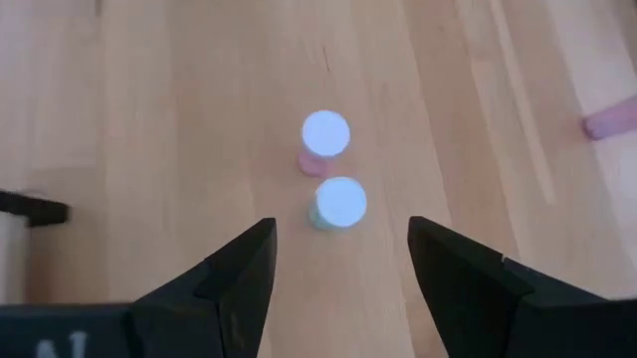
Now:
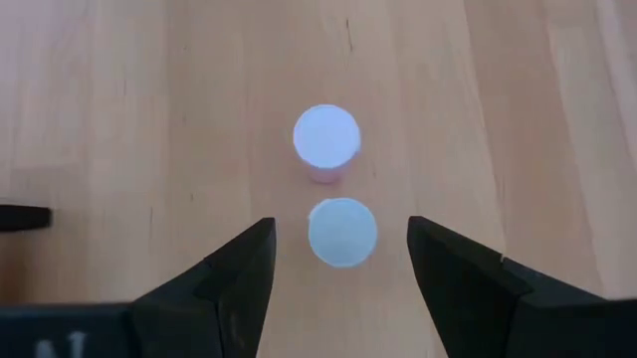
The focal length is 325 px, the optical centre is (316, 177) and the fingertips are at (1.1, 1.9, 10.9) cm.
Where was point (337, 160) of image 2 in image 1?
[335, 151]
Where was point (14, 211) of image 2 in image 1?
[33, 203]
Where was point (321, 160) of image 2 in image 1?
[325, 151]
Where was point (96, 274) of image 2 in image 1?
[109, 269]
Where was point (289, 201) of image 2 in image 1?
[284, 193]
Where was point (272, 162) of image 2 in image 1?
[268, 161]
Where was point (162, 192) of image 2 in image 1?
[173, 190]
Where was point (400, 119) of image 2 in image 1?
[370, 125]
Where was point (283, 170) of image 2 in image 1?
[278, 167]
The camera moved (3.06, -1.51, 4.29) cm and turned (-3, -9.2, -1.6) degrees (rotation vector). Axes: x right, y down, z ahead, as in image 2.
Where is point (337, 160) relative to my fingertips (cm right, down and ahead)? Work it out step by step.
In image 1: (335, 151)
Lens distortion: small
With the camera's turn undone = (335, 151) rotated by (3, 9.2, 1.6) degrees = (390, 134)
Shift in x = 390 − 337 = 53 px
Pixels from centre = 390 − 316 = 74 px
Depth = (focal length × move right − pixels from centre × move ahead) / shift = (325 × 3.06 − 74 × 4.29) / 53 = (994.5 − 317.46) / 53 = 677.04 / 53 = 12.8 cm
Right of the camera = (x − centre x) × depth / focal length = (337 − 316) × 12.8 / 325 = 0.8 cm
Down from the camera = (y − centre y) × depth / focal length = (160 − 177) × 12.8 / 325 = -0.7 cm
From the fingertips = (right, down, depth) − fingertips = (0.8, -0.7, 12.8) − (1.1, 1.9, 10.9) = (-0.3, -2.6, 1.9) cm
Between the fingers? no
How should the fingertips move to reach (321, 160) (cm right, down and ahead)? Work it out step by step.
In image 1: (325, 151)
Lens distortion: small
With the camera's turn undone = (325, 151) rotated by (3, 9.2, 1.6) degrees = (379, 134)
Shift in x = 379 − 321 = 58 px
Pixels from centre = 379 − 316 = 63 px
Depth = (focal length × move right − pixels from centre × move ahead) / shift = (325 × 3.06 − 63 × 4.29) / 58 = (994.5 − 270.27) / 58 = 724.23 / 58 = 12.5 cm
Right of the camera = (x − centre x) × depth / focal length = (321 − 316) × 12.5 / 325 = 0.2 cm
Down from the camera = (y − centre y) × depth / focal length = (160 − 177) × 12.5 / 325 = -0.7 cm
From the fingertips = (right, down, depth) − fingertips = (0.2, -0.7, 12.5) − (1.1, 1.9, 10.9) = (-0.9, -2.6, 1.6) cm
Between the fingers? no
